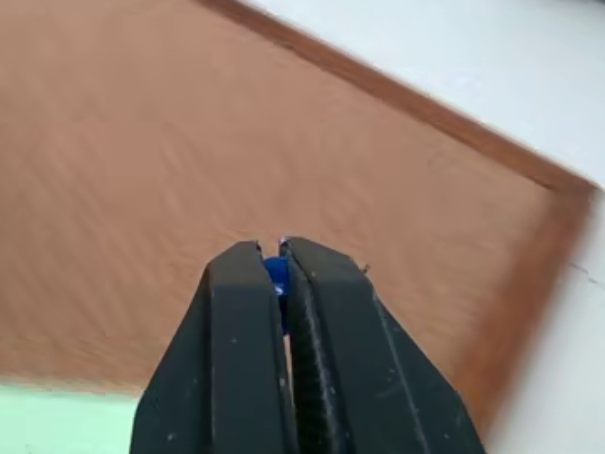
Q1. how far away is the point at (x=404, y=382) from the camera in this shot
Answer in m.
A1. It's roughly 0.070 m from the lens.

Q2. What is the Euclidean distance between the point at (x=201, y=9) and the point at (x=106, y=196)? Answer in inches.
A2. About 5.9 in apart.

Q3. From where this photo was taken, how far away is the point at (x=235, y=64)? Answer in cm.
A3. Roughly 29.7 cm from the viewpoint.

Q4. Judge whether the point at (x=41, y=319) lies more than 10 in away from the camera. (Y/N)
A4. N.

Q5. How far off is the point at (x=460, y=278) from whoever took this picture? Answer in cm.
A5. Estimated at 23.8 cm.

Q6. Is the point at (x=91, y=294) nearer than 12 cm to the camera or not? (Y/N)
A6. N.

